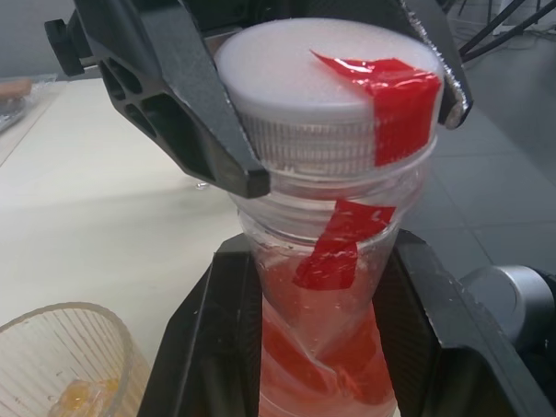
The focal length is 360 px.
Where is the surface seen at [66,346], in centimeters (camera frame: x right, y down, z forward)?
(-9.5, 6.2, 16.2)

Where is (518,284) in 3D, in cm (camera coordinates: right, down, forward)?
(25.3, 8.0, 37.1)

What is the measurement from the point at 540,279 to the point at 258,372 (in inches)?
16.53

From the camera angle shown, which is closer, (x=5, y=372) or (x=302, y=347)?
(x=302, y=347)

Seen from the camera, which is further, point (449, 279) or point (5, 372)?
point (5, 372)

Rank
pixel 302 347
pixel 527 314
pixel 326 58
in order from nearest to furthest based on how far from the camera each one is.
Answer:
pixel 326 58
pixel 302 347
pixel 527 314

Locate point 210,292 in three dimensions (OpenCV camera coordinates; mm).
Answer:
(-12, 14, 62)

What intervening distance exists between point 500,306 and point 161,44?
0.42 metres

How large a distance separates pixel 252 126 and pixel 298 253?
0.02 m

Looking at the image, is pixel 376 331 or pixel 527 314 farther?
pixel 527 314

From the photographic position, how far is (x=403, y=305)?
0.06m

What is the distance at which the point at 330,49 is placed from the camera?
0.194ft

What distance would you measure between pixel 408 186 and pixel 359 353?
0.143 feet

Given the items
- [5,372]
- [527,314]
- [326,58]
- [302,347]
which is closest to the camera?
[326,58]

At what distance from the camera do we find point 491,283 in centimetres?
38.7

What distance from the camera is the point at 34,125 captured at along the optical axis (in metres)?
0.47

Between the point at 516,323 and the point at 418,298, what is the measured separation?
0.38 m

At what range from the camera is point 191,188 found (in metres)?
0.35

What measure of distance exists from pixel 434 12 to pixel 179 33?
45 millimetres

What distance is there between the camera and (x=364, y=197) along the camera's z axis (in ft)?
0.18

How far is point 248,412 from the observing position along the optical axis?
2.52 inches

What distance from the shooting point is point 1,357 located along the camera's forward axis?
142mm

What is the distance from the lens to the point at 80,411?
6.69 inches
